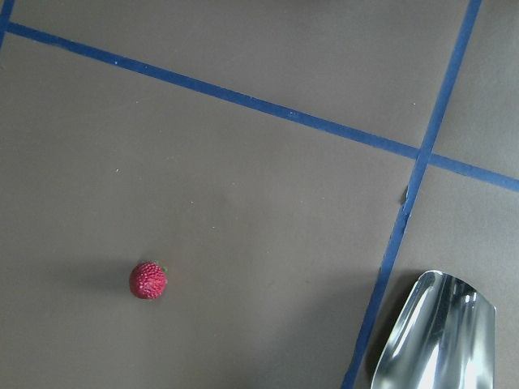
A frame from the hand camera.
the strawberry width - 3.1cm
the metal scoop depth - 31.5cm
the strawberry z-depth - 31.4cm
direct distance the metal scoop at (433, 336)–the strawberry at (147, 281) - 24.5cm
